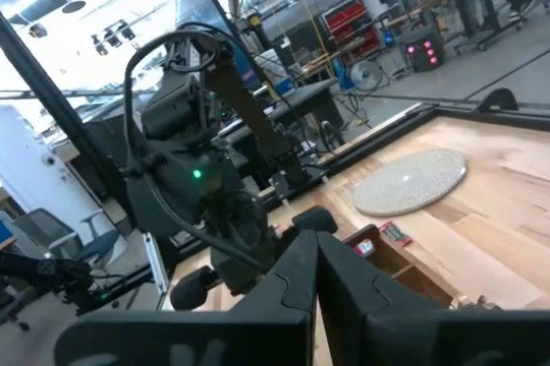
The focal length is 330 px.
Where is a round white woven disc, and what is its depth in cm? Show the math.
Pixel: (407, 184)
Edge pixels: (354, 201), (466, 164)
Size in the image = √((466 − 354)² + (201 − 164)²) = 118 px
Physical size ≈ 19.1 cm
Distance = focal length × physical size / size in the image = 330 × 19.1 / 118 = 53.4 cm
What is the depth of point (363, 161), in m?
0.77
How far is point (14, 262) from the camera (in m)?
0.76
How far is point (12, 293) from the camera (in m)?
3.67
